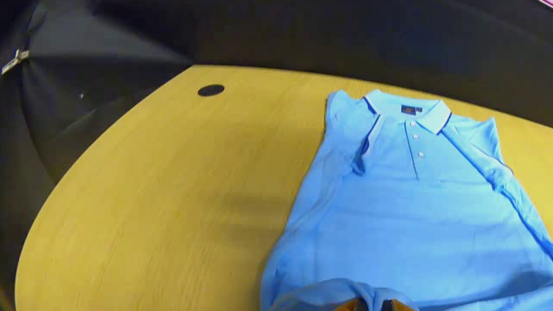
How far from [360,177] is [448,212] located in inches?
4.49

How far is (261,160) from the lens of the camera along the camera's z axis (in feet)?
1.16

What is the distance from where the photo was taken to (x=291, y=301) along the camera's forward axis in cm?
13.7

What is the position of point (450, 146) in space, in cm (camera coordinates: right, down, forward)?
(25.7, -2.0, 36.1)

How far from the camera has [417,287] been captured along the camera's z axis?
198 mm

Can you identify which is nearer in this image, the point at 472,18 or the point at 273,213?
the point at 273,213

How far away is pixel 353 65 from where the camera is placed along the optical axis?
51.9cm

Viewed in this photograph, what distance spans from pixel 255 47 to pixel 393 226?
1.565ft

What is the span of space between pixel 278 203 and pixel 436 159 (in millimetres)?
228

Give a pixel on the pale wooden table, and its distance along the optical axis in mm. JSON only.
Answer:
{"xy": [156, 210], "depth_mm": 294}

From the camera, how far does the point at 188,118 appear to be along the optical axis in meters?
0.45

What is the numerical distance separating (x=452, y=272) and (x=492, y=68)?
45.5 centimetres

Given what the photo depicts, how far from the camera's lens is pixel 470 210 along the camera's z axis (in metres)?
0.26

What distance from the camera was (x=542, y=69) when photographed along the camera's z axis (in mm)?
340

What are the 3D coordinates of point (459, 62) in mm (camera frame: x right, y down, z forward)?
(324, -216, 419)

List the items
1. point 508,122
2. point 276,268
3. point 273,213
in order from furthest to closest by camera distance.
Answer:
1. point 508,122
2. point 273,213
3. point 276,268

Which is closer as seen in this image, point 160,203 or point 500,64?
point 160,203

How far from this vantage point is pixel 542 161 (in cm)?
33.1
